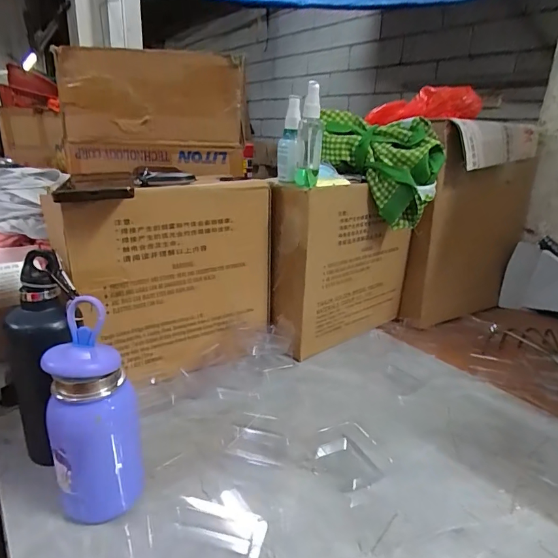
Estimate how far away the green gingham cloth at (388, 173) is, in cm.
67.0
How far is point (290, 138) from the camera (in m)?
0.595
